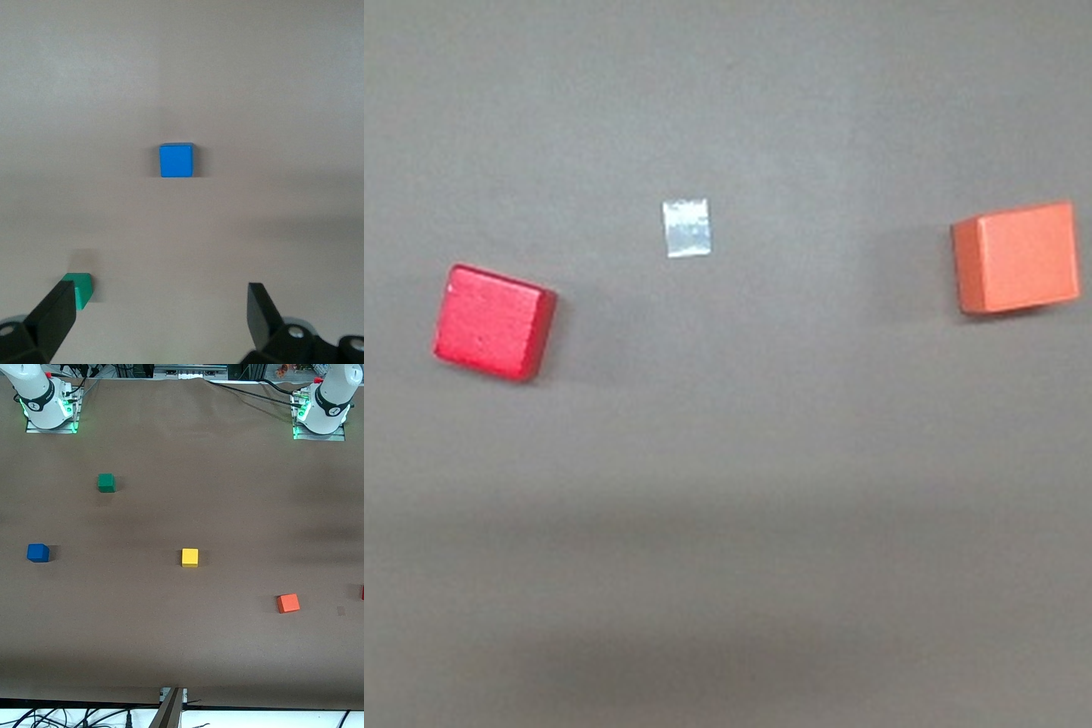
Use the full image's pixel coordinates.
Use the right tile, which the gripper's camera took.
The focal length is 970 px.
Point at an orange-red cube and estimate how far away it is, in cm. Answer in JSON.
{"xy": [1013, 260], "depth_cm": 50.0}
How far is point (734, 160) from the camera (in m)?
0.531
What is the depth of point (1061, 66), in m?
0.525
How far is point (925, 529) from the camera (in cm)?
57.0
